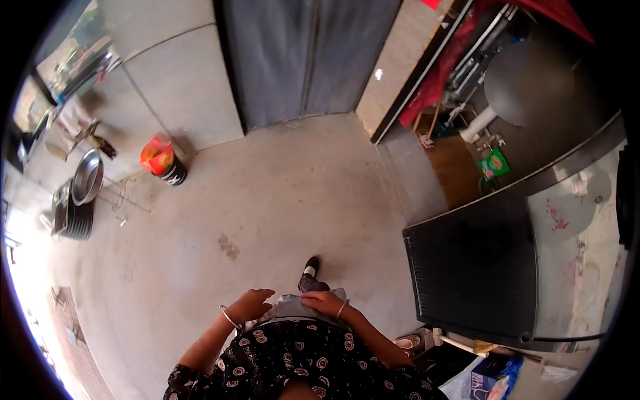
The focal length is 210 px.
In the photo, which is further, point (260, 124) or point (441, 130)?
point (441, 130)

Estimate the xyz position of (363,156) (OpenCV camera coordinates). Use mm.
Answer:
(345, -335, 1590)

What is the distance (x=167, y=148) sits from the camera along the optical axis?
1021mm

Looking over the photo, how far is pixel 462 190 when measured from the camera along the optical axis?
1730 millimetres

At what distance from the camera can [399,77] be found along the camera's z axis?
3.418 ft

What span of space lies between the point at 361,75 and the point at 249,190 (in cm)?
115.9

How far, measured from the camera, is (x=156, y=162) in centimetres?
98.8

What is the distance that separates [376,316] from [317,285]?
2.439 ft

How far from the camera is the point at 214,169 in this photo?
54.90 inches

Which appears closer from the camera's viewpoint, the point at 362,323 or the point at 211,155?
the point at 362,323

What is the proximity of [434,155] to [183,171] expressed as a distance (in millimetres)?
2272

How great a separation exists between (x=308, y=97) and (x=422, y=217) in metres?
1.27

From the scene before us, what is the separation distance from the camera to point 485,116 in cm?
162.5

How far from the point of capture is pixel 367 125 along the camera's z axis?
164.5cm

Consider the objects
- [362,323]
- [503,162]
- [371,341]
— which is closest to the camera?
[371,341]

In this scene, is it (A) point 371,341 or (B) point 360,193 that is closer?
(A) point 371,341

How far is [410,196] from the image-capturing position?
1566 millimetres

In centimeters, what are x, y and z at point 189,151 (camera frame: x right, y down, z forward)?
(-100.0, -36.3, 132.9)

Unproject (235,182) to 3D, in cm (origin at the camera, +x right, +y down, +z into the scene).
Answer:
(-59.9, -11.7, 138.4)

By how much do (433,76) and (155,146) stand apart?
1.80 metres

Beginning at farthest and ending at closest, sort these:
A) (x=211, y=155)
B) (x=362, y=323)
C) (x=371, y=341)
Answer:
(x=211, y=155) > (x=362, y=323) > (x=371, y=341)

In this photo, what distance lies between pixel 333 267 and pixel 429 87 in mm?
1331

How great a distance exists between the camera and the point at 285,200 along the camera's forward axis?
54.63 inches
